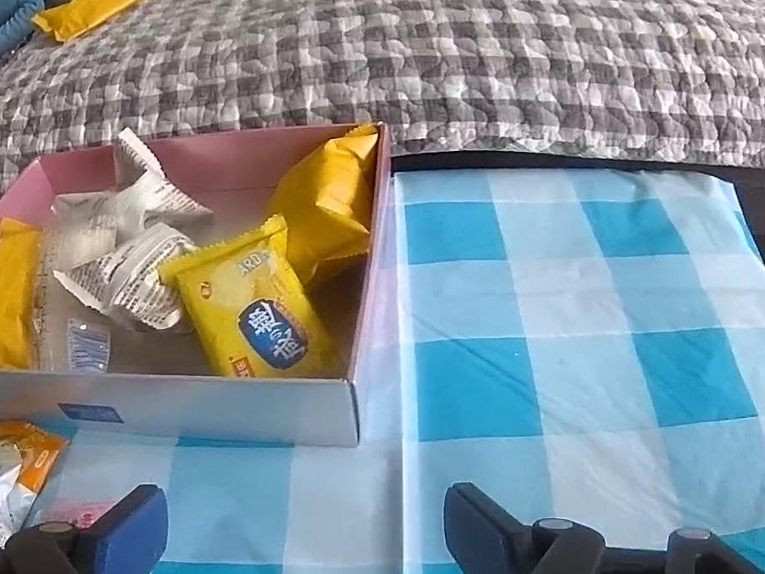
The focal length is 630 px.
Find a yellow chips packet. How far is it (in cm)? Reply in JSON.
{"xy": [246, 303], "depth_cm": 28.4}
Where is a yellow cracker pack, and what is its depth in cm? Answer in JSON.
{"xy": [105, 0], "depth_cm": 57.2}
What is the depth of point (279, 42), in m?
0.42
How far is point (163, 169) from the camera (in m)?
0.41
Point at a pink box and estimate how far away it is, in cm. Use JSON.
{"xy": [232, 172], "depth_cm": 40.1}
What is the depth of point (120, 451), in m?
0.29
